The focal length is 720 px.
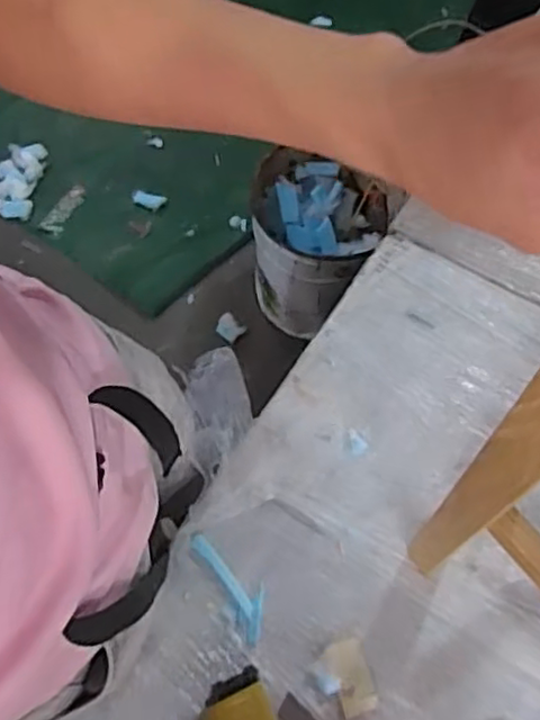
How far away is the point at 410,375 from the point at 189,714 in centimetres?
39.8

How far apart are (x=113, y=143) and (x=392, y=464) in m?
1.242

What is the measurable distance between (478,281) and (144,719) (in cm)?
58.8

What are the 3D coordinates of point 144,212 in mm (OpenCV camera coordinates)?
(-290, -355, 1660)

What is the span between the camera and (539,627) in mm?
733

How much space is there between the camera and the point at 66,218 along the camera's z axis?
166.0 centimetres

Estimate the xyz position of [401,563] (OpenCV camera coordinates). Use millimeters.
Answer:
(134, 195, 759)

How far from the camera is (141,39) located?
27.9 cm

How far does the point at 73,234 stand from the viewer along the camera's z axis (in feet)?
5.393

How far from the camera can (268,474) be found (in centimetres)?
78.9

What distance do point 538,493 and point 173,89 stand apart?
642mm

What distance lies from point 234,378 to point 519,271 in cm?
38.1

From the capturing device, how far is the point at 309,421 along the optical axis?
82.0 centimetres

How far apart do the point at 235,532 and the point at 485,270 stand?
43.9 centimetres

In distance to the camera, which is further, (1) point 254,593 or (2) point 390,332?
(2) point 390,332

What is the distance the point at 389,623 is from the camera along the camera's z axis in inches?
29.09

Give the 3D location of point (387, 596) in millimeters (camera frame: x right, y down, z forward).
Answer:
(118, 224, 749)

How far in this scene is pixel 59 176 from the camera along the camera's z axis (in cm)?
169.9

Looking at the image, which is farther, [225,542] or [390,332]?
[390,332]

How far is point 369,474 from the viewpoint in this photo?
79.1cm
